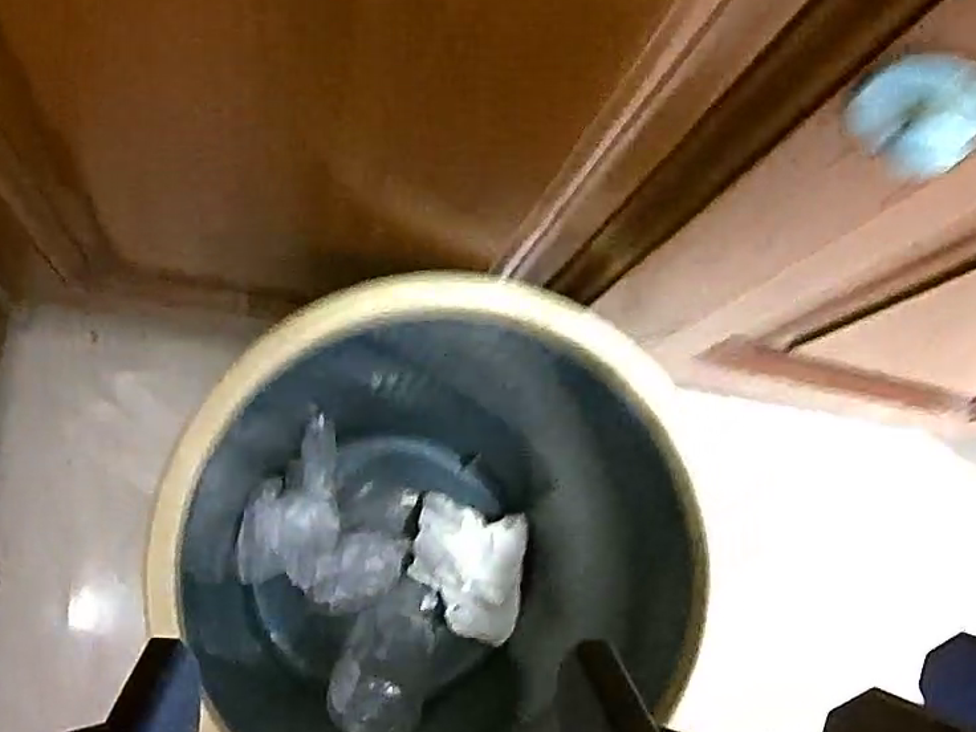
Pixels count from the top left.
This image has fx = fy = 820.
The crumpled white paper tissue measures 6.8 cm across.
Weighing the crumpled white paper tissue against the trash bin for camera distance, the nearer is the trash bin.
